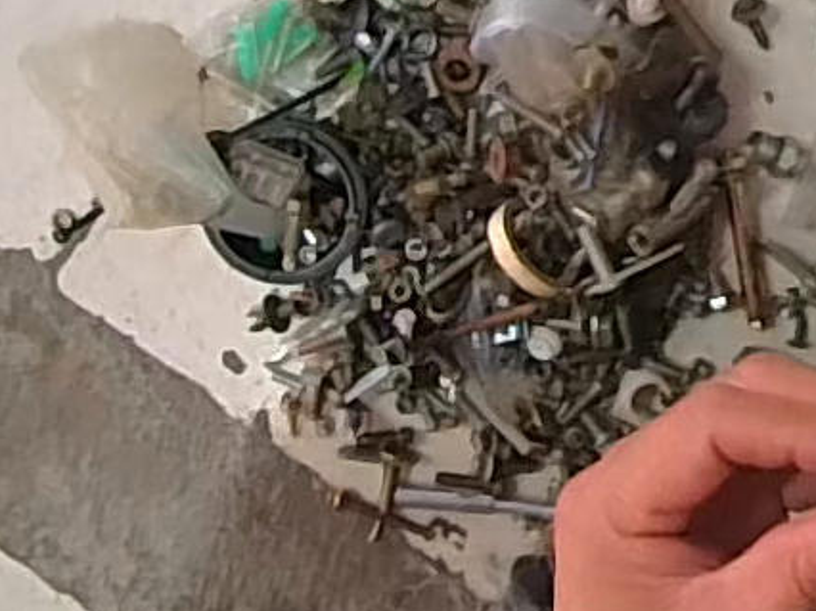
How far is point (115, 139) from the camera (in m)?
0.461
